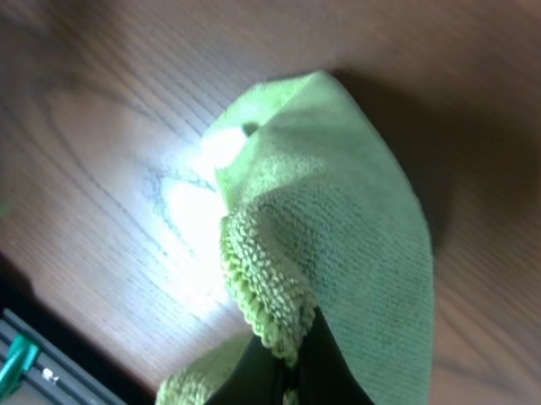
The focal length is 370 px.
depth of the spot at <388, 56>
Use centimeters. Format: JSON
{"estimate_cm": 21.3}
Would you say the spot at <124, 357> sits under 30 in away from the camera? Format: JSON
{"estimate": true}
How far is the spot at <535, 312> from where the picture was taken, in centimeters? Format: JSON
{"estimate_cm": 21.9}
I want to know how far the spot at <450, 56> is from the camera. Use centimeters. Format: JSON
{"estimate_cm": 20.4}
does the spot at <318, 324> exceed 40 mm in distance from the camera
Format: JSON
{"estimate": true}
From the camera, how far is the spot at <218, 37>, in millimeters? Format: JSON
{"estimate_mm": 239}
